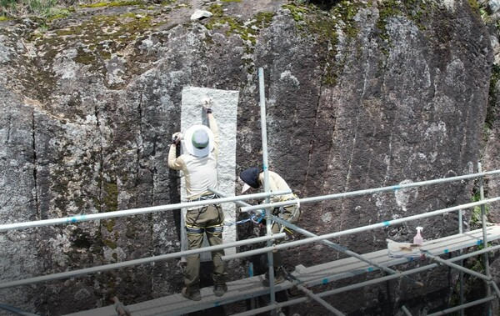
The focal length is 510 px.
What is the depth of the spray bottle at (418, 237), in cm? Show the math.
Endpoints: (418, 226), (418, 245)
True size ≈ 22.9 cm
Size in the image = 245 − 226 = 19 px
Depth = focal length × true size / size in the image = 510 × 22.9 / 19 = 614.7 cm
